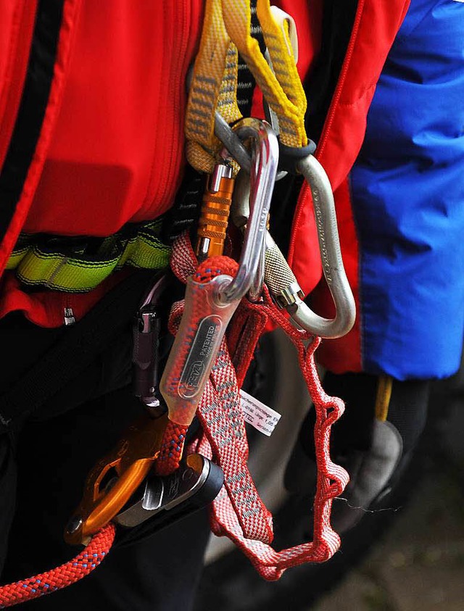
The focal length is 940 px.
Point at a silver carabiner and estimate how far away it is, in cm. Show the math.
Location: (257, 203)
Endpoints: (241, 297), (264, 122)
Size in pixels = sqrt((264 - 241)**2 + (297 - 122)**2) = 177 px
True size ~ 10.1 cm
Distance = focal length * true size / size in pixels = 940 * 10.1 / 177 = 53.6 cm
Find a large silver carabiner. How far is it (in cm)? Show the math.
Location: (328, 258)
Endpoints: (298, 164), (328, 338)
Size in pixels = sqrt((328 - 298)**2 + (338 - 164)**2) = 177 px
True size ~ 11.0 cm
Distance = focal length * true size / size in pixels = 940 * 11.0 / 177 = 58.4 cm
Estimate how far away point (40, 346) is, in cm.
67.1
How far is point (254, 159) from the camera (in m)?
0.534
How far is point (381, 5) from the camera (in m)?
0.590
